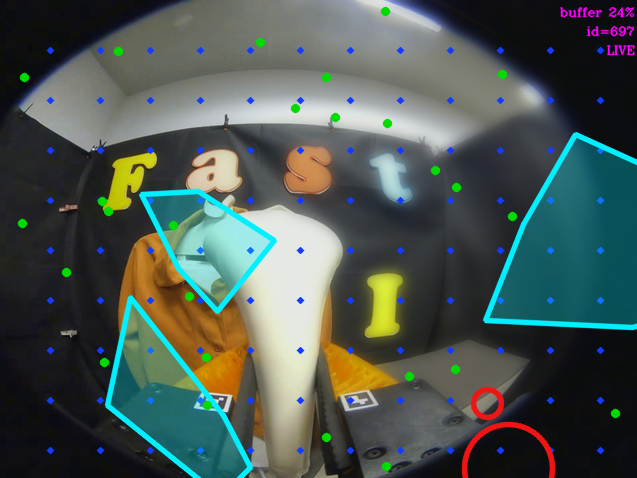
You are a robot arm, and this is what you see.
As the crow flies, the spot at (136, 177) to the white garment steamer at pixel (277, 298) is 104.5 centimetres.
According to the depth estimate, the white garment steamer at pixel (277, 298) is 10.5 centimetres from the camera.
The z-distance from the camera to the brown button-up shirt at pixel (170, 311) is 30.5 centimetres.
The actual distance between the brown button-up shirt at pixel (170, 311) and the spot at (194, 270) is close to 10.4 centimetres.
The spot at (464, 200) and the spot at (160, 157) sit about 151.3 centimetres from each other.
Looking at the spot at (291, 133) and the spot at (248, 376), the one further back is the spot at (291, 133).
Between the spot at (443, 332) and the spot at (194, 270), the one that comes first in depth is the spot at (194, 270).
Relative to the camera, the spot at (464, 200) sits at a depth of 93.9 centimetres.
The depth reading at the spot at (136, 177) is 69.1 centimetres.
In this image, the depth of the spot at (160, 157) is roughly 73.7 centimetres.
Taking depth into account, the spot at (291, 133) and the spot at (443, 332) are 133.0 centimetres apart.
